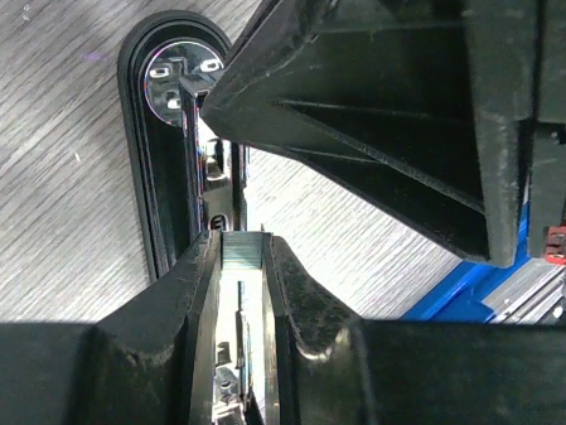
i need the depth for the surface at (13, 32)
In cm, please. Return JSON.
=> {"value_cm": 14.1}
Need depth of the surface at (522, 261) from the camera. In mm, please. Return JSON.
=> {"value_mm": 270}
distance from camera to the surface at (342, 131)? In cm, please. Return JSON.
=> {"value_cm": 9.4}
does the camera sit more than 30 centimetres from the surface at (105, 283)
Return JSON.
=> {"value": false}
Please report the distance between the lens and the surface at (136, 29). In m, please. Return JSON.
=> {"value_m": 0.153}
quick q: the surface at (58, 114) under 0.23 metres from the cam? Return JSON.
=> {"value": true}
